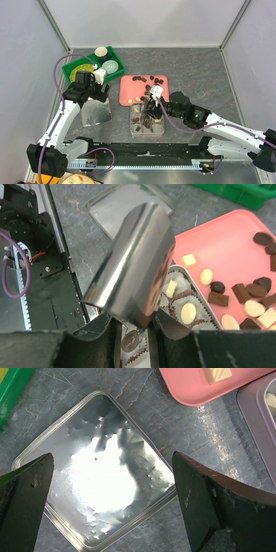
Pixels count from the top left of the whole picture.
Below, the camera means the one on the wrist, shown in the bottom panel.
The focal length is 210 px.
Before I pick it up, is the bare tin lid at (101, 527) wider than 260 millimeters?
No.

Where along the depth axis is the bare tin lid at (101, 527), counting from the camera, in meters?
Maybe 0.315 meters.

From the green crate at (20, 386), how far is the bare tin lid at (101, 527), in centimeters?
approx 23.2 centimeters

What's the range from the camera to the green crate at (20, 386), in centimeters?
It's roughly 27.8 centimeters from the lens.

